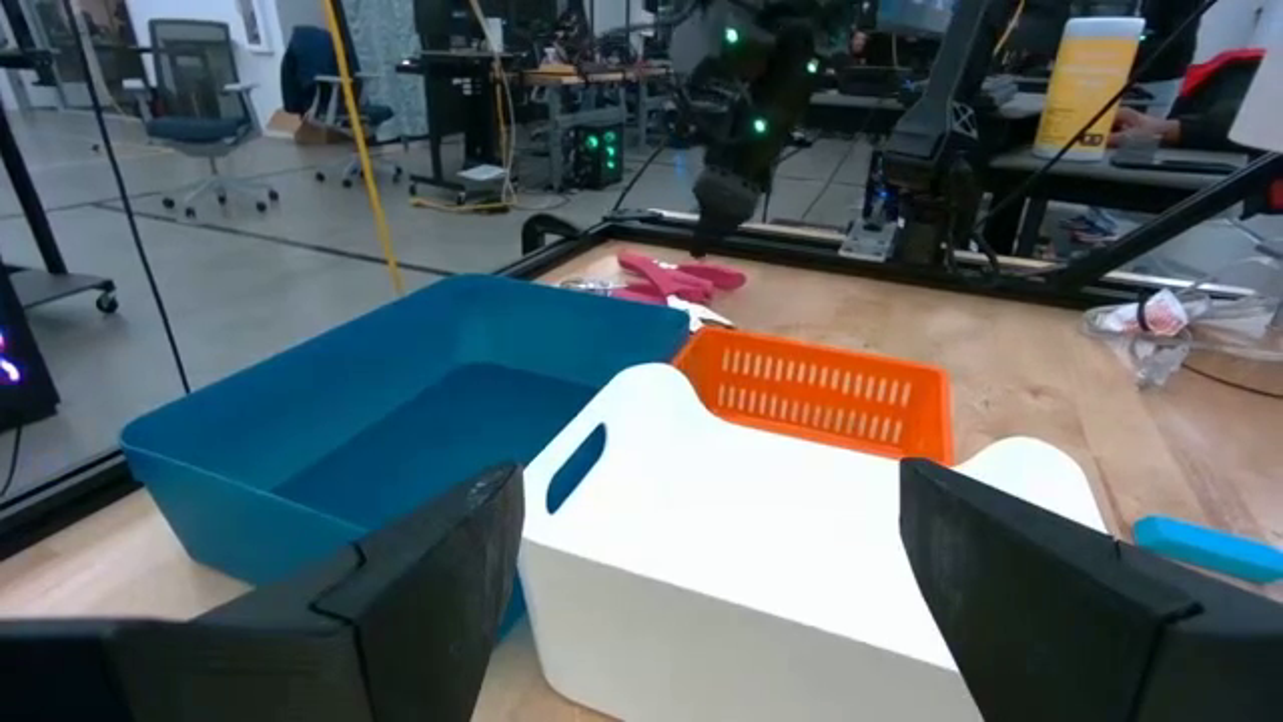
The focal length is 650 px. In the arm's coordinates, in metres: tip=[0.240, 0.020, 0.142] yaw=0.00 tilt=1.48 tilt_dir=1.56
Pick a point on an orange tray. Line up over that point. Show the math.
Orange tray: pixel (863, 402)
Spot straight below the gripper: below the picture
Gap right in the picture: about 0.134 m
Gap up in the picture: about 0.275 m
Picture right, in the arm's axes = (cos(yaw), sin(yaw)) = (cos(0.00), sin(0.00)) = (1.000, 0.000)
Picture up, in the arm's axes = (-sin(yaw), cos(yaw)) = (0.000, 1.000)
Move = gap right * picture right + gap up * picture up = 0.134 * (1.000, 0.000) + 0.275 * (0.000, 1.000) = (0.134, 0.275) m
Target = tip + move = (0.240, 0.020) + (0.134, 0.275) = (0.374, 0.295) m
Distance to move = sqrt(0.134^2 + 0.275^2) = 0.306 m
Lined up before the move (within 0.02 m)? 0.306 >= 0.02, so no
